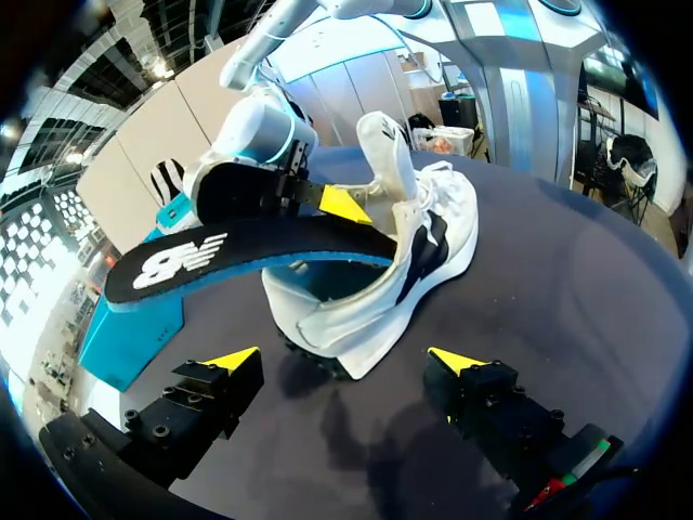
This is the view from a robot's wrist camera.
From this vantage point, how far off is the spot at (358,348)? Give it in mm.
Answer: 188
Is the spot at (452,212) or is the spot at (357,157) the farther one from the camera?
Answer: spot at (357,157)
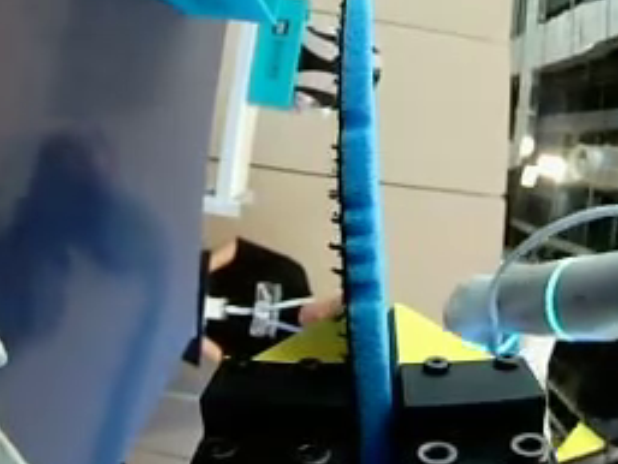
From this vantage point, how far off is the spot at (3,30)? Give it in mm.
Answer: 287
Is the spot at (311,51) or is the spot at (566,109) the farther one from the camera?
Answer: spot at (566,109)
